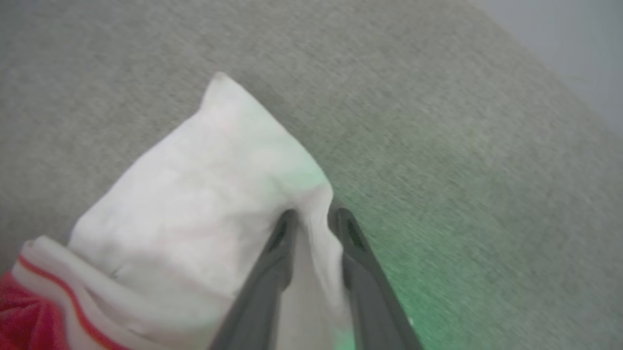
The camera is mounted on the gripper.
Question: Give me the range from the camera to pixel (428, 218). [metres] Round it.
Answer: Approximately 0.12 m.

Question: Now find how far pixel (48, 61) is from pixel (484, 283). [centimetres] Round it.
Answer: Around 25 cm.

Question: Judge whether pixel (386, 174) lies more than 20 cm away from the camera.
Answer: No

